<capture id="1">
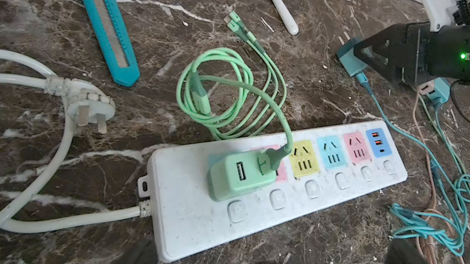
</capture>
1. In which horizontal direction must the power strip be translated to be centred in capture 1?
left
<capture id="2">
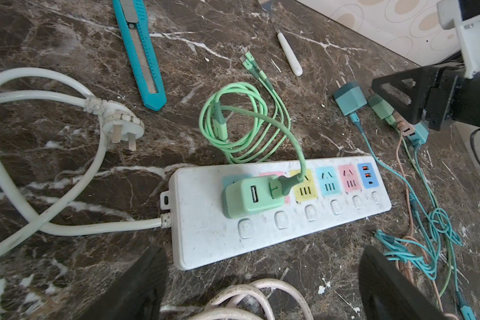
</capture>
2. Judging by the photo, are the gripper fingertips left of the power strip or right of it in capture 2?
left
